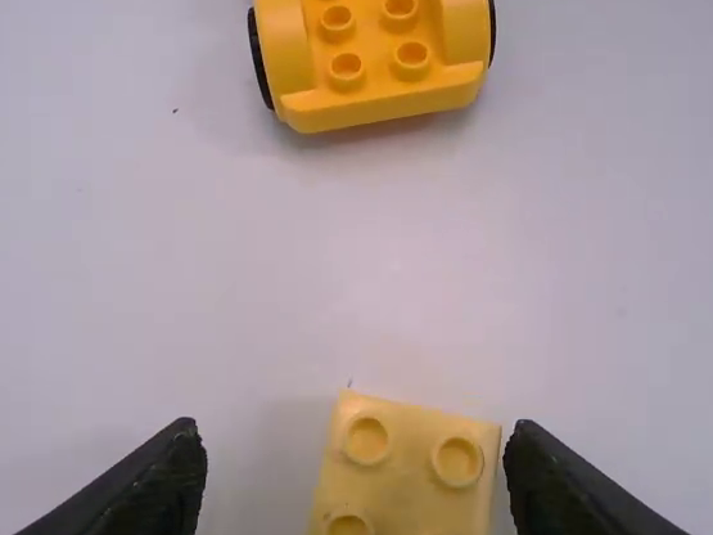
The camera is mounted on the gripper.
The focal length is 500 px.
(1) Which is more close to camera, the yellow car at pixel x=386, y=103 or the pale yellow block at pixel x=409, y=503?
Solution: pale yellow block
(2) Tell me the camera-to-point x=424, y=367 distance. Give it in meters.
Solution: 0.117
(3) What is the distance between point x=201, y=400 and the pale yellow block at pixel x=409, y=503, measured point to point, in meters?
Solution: 0.055
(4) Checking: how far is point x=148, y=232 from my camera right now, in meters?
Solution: 0.134
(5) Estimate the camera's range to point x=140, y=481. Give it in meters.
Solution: 0.069
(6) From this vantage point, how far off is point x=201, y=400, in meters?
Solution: 0.117
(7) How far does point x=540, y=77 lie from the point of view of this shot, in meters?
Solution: 0.143
